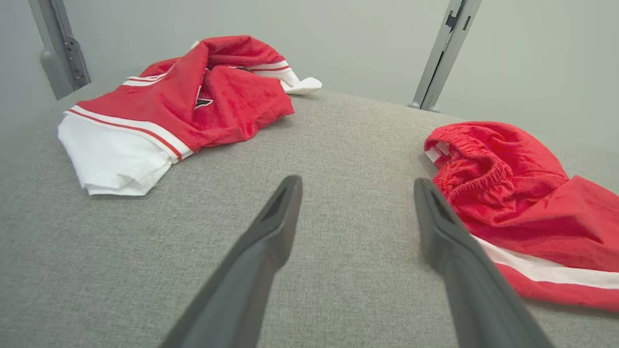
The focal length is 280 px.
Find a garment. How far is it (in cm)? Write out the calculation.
Position in the image: (205, 96)
Edge pixels: (74, 167), (285, 58)
Span in pixels = sqrt((285 - 74)^2 + (167 - 58)^2) = 237 px
Actual span: about 28.1 cm
Distance = focal length * actual span / span in pixels = 280 * 28.1 / 237 = 33.2 cm
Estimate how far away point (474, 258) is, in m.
0.072
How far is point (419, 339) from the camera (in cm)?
19.5
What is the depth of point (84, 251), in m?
0.186
